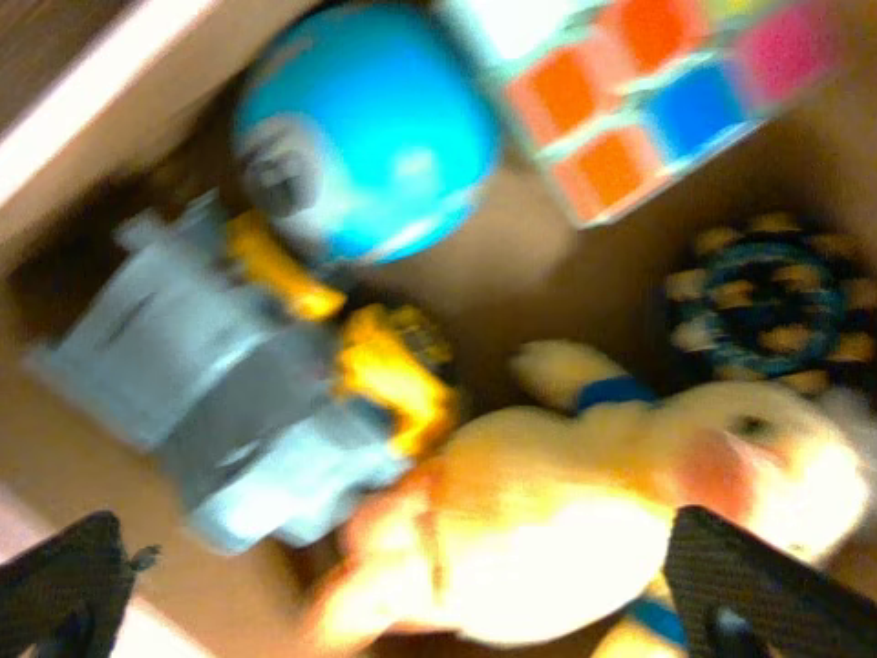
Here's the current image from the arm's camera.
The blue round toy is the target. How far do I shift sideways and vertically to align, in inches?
left 0.3, then up 2.2
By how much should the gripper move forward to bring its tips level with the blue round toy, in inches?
2.2
